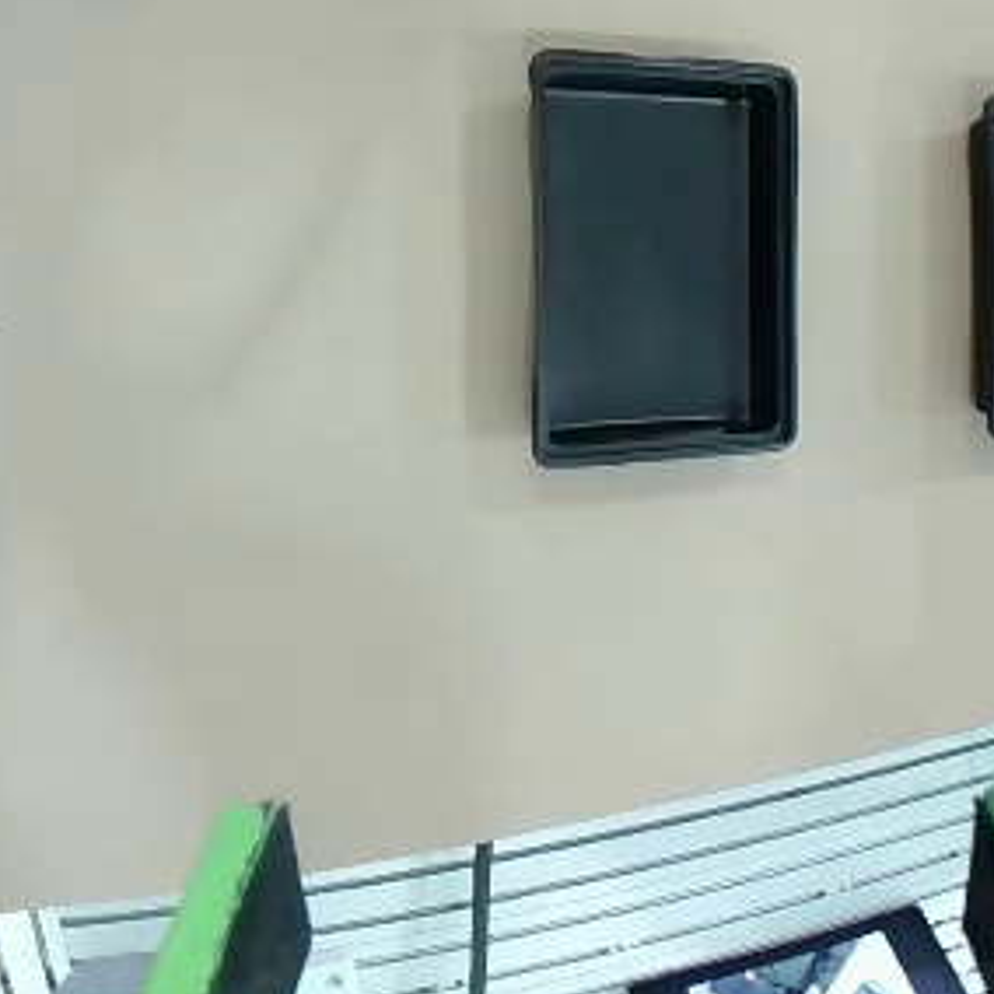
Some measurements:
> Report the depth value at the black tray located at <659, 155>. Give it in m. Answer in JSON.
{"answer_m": 0.608}
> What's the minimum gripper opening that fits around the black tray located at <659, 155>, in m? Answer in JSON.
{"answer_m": 0.127}
